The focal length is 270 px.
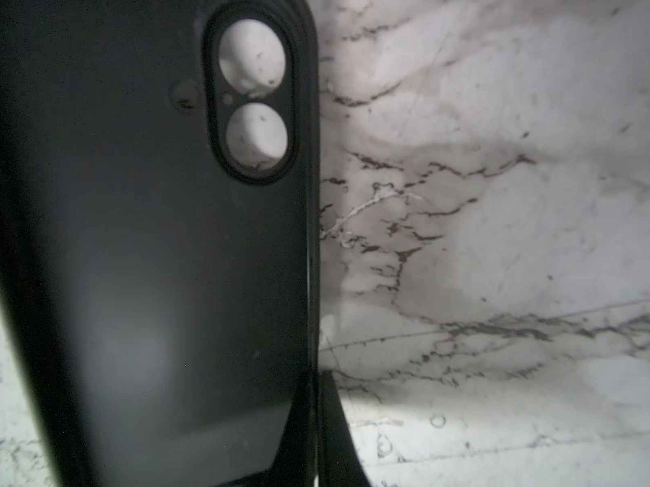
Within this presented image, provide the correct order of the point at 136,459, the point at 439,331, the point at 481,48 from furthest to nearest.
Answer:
1. the point at 136,459
2. the point at 439,331
3. the point at 481,48

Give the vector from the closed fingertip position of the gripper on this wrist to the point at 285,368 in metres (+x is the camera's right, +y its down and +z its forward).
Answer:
(-0.011, -0.005, 0.004)

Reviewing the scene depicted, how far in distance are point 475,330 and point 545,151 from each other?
0.05 meters

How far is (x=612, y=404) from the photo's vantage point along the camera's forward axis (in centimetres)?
9.4

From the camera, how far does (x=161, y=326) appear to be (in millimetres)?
95

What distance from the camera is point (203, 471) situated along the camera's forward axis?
11.5cm

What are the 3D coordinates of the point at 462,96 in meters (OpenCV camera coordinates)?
(0.036, -0.036, 0.072)

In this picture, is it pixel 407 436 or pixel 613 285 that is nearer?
pixel 613 285

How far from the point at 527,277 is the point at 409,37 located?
0.07m

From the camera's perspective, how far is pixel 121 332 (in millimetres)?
96

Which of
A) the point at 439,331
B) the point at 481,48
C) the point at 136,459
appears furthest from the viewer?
the point at 136,459

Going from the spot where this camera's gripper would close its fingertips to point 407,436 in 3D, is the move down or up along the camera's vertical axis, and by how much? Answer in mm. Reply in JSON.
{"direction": "down", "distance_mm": 19}

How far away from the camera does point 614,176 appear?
7.5 centimetres

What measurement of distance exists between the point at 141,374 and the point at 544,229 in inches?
5.61

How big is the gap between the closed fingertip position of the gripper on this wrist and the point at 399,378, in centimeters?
3.0

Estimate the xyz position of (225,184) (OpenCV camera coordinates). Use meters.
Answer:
(-0.030, -0.017, 0.081)

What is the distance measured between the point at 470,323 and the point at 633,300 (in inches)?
1.82

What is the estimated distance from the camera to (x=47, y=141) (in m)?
0.08

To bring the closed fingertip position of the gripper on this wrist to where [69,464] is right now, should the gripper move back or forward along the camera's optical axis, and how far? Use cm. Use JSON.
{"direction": "forward", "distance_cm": 2.2}

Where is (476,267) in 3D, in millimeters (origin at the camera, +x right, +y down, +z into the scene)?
(46, 7, 84)

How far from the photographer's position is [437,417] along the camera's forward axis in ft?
0.33

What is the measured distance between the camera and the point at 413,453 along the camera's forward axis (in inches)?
4.15

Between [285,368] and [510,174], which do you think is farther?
[285,368]

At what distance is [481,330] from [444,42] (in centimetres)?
7.9

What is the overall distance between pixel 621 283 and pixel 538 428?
0.175 ft

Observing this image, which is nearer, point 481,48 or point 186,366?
point 481,48

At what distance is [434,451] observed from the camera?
0.343 ft
